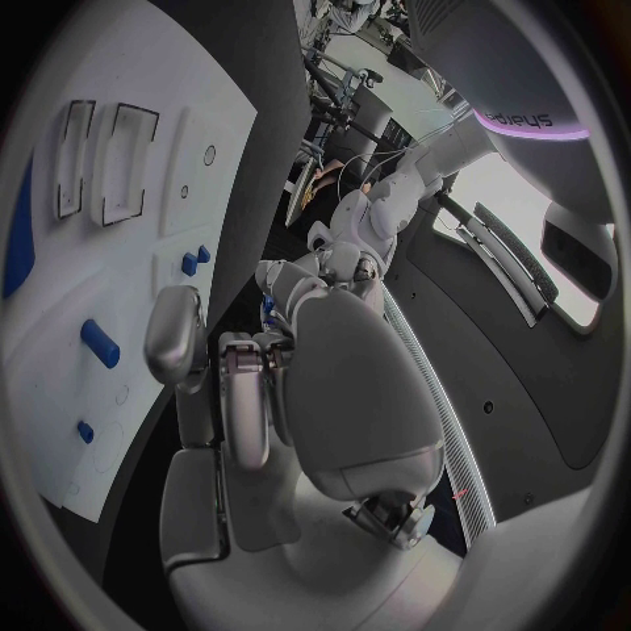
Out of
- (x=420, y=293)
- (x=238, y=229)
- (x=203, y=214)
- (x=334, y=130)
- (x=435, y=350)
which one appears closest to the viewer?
(x=203, y=214)

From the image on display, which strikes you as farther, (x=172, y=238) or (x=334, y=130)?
(x=334, y=130)

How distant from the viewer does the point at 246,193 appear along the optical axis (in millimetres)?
350

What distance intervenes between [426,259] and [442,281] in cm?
42.5

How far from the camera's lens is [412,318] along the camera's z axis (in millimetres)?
2037

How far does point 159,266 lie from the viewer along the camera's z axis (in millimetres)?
156

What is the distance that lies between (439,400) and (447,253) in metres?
1.305

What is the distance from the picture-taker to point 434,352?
156.0 centimetres

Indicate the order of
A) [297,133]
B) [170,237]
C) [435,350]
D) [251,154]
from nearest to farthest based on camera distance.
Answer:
1. [170,237]
2. [251,154]
3. [297,133]
4. [435,350]

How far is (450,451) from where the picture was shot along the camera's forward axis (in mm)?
959

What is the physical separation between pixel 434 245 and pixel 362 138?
4.600 feet

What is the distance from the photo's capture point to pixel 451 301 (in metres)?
1.484

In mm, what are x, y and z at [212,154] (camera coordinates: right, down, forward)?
(-124, -160, 164)

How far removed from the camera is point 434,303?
1717 mm

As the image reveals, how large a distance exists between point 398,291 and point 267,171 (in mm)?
2484

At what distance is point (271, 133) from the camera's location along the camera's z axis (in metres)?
0.311

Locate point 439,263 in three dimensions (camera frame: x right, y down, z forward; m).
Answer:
(1.505, -0.486, 1.731)

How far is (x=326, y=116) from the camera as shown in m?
0.611

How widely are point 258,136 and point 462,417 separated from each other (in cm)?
183.7

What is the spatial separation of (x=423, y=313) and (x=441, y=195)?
1606 millimetres

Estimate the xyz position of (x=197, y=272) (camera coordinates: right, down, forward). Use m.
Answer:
(-0.193, -0.057, 0.258)

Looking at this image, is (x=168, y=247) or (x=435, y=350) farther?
(x=435, y=350)

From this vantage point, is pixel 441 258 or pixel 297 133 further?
pixel 441 258
